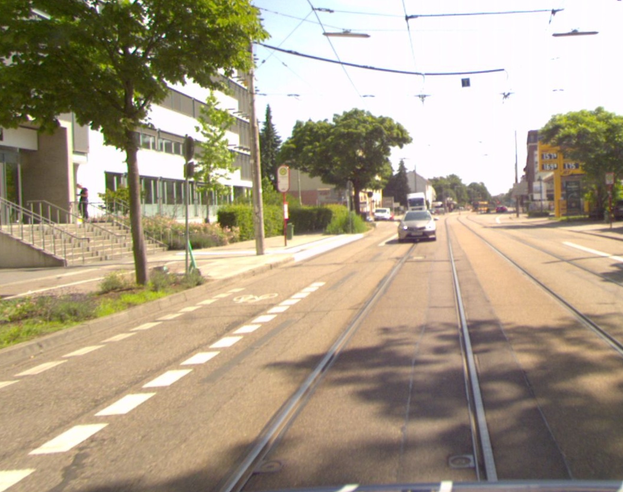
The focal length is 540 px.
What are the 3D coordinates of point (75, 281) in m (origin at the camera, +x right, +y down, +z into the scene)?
(-5.67, 0.86, 15.98)

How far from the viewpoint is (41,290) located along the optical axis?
14449 millimetres

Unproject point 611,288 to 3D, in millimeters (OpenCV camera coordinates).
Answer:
(5599, 841, 9090)

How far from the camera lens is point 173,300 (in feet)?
38.7

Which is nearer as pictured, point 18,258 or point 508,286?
point 508,286

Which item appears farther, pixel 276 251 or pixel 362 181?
pixel 362 181

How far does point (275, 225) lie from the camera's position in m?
33.7

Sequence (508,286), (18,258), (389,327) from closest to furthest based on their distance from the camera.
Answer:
(389,327) → (508,286) → (18,258)

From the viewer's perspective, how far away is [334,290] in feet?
38.5

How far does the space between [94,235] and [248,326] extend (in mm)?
15495

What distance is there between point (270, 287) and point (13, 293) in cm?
560

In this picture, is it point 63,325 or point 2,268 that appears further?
point 2,268

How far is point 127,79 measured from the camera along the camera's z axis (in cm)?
1053

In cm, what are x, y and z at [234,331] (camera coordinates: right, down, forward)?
(-97, 125, 861)

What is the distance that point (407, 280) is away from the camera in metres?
12.3

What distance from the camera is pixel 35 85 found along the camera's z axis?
1070cm

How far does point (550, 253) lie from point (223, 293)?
10195mm

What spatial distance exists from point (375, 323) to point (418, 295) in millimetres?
2081

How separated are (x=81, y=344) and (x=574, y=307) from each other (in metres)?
7.27

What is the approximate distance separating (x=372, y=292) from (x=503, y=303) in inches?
118

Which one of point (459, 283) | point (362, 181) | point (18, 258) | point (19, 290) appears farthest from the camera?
point (362, 181)

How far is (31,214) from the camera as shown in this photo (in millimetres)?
25456

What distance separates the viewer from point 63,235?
21732 millimetres
